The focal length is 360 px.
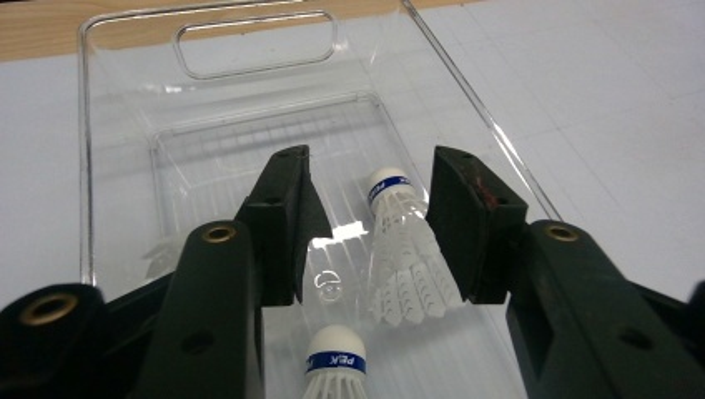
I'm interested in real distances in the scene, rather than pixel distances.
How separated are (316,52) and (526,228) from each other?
0.240 metres

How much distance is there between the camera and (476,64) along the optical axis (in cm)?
29.1

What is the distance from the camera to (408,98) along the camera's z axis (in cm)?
26.4

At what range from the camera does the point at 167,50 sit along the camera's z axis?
0.260m

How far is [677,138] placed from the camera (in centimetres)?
27.5

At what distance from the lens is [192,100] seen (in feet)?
0.786

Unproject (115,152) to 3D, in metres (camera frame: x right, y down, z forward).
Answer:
(-0.142, -0.028, 0.214)

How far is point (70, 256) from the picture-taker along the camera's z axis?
0.182 metres

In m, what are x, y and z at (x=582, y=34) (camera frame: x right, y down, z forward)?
(0.211, -0.152, 0.329)

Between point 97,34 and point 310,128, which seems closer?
point 97,34

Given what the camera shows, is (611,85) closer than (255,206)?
No

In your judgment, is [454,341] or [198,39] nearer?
[454,341]

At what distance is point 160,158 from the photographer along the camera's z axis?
0.706 ft

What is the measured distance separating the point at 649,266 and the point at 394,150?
0.170 metres

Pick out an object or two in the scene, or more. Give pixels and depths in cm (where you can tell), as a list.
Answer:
- shuttlecock [408,256]
- tray [125,125]: 22.3 cm

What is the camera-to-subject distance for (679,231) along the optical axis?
9.16 inches

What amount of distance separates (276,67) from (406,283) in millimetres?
177

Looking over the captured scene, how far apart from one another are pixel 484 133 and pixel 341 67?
0.488 feet
